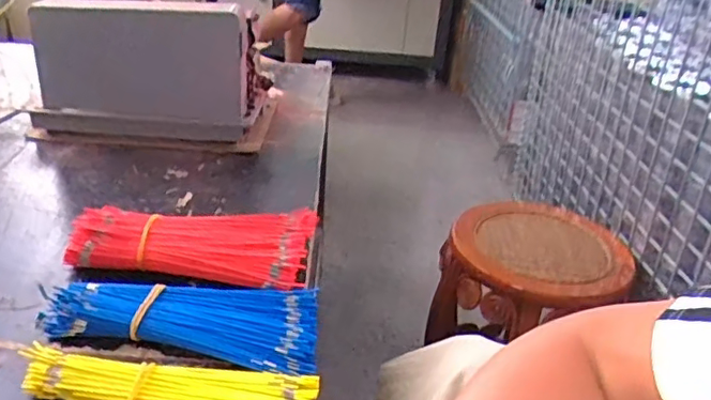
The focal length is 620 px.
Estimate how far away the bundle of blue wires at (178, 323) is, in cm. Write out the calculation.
Edges: (36, 324), (317, 331)
Real span ~ 26.1 cm
Span in pixels = sqrt((317 - 36)**2 + (331 - 324)**2) = 281 px
Distance from the camera = focal length * real span / span in pixels = 620 * 26.1 / 281 = 57.6 cm
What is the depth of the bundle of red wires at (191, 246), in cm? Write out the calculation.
Edges: (66, 246), (307, 251)
Real span ~ 26.1 cm
Span in pixels = sqrt((307 - 66)**2 + (251 - 246)**2) = 241 px
Distance from the camera = focal length * real span / span in pixels = 620 * 26.1 / 241 = 67.1 cm
